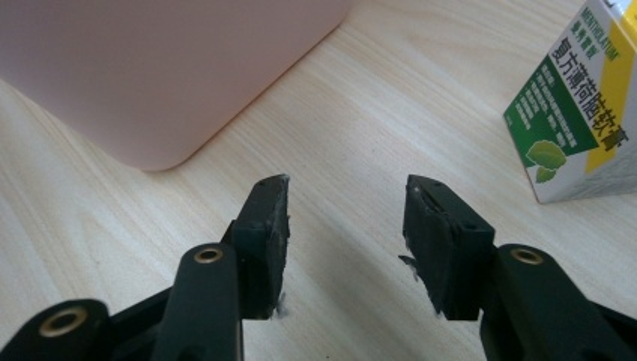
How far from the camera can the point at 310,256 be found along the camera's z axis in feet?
0.42

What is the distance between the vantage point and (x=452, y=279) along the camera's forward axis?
0.07 m

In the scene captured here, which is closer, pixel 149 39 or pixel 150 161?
pixel 149 39

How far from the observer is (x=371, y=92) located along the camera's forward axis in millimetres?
160

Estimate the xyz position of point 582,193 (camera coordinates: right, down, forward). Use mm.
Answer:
(101, 5, 124)

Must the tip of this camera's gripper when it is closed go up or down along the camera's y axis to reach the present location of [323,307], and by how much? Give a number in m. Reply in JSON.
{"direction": "down", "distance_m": 0.041}

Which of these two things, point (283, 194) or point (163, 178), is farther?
point (163, 178)

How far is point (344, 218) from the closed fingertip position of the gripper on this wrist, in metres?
0.03

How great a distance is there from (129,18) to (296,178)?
3.21 inches

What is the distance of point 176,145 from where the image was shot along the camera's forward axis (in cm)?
13.8

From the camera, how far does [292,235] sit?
0.13 metres

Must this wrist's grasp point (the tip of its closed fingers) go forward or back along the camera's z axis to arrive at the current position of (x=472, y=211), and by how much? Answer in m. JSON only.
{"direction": "back", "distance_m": 0.036}

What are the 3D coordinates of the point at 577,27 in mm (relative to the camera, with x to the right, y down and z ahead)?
(83, -49, 104)

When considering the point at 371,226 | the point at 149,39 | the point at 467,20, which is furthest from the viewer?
the point at 467,20

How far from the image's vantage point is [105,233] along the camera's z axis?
5.46 inches

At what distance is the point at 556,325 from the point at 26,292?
17.6 centimetres

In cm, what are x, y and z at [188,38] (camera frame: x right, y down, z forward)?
(-4.4, -4.8, 11.0)

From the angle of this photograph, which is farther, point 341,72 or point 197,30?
point 341,72

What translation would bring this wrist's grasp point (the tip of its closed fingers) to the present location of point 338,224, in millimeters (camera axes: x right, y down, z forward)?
(0, 12, 22)

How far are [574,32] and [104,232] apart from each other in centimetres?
19.1

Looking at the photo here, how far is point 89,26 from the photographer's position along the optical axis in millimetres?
85

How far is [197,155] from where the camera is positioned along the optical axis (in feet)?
0.50

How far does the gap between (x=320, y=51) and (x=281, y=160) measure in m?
0.07

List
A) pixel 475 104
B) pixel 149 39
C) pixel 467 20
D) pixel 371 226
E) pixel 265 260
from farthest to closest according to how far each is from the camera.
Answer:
pixel 467 20 > pixel 475 104 > pixel 371 226 > pixel 149 39 > pixel 265 260

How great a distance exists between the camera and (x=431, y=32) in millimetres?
174

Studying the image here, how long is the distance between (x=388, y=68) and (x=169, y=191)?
0.12 metres

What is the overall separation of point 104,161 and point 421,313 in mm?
154
